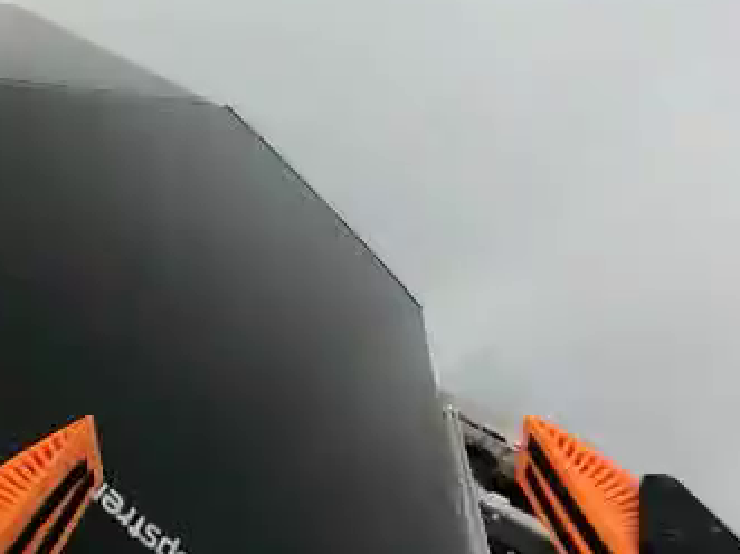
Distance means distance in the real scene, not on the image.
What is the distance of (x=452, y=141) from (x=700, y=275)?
442 mm

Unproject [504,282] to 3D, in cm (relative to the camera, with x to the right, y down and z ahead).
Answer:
(21.6, 1.2, 91.0)

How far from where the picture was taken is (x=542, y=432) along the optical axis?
16.9 cm

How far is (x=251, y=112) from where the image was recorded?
857mm

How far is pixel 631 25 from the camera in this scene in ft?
2.691

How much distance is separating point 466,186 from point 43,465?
802mm

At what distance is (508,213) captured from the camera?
2.901ft

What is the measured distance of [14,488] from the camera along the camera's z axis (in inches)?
4.89

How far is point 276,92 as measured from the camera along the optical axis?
33.37 inches

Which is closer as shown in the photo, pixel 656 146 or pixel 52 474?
pixel 52 474

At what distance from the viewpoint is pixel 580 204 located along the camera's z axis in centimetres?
87.9

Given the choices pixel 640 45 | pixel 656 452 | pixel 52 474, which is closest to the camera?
pixel 52 474

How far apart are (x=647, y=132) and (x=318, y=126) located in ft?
1.596

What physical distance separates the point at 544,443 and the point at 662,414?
93.4 cm

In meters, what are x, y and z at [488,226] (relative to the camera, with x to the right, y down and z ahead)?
(0.185, -0.077, 0.889)

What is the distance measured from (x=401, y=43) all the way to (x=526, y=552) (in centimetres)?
70.9

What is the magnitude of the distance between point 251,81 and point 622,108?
555 mm

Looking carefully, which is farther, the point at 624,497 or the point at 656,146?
the point at 656,146

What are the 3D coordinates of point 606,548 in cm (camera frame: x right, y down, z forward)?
(5.6, 6.5, 13.0)

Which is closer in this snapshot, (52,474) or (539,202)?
(52,474)

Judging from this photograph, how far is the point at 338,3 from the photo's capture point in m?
0.816

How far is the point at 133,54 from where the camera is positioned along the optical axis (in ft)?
2.756

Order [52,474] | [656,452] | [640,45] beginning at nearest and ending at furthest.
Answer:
[52,474] → [640,45] → [656,452]
